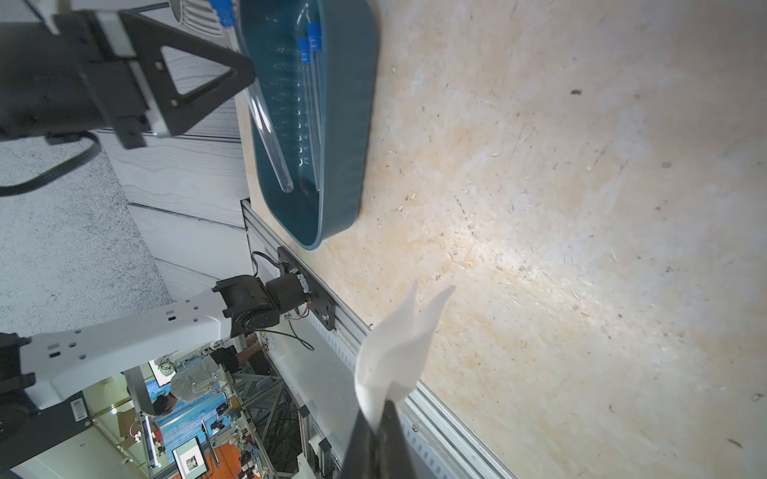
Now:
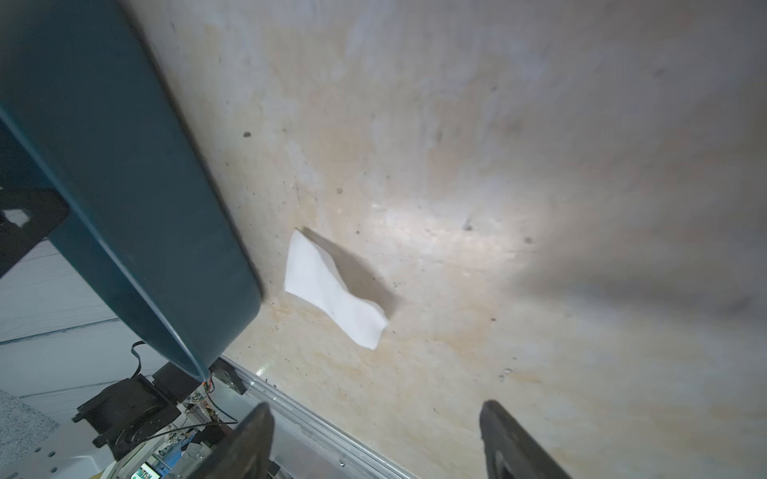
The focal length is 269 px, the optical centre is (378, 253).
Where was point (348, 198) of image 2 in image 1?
[679, 173]
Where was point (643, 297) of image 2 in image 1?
out of view
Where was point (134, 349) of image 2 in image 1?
[253, 256]
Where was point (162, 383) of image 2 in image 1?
[274, 290]
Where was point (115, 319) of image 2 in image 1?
[232, 223]
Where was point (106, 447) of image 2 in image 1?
[229, 319]
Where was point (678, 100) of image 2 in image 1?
out of view
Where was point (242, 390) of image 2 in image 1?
[331, 327]
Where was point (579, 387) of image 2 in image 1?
out of view
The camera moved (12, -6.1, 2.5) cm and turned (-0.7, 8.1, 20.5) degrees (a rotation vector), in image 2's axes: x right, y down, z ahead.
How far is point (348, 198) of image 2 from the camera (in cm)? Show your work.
Same point in image 1: (679, 173)
Lens distortion: small
Corrected for the turn = (679, 173) rotated by (0.7, -8.1, -20.5) degrees = (567, 97)
Parallax in x = 567 - 348 = 219 px
Pixels from centre = 567 - 378 = 189 px
Depth = (focal length * move right - pixels from centre * move ahead) / parallax = (269 * 12 - 189 * 2.5) / 219 = (3228 - 472.5) / 219 = 2755.5 / 219 = 12.6 cm
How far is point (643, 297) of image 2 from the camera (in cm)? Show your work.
Same point in image 1: out of view, so can't triangulate
Estimated depth ~ 8.4 cm
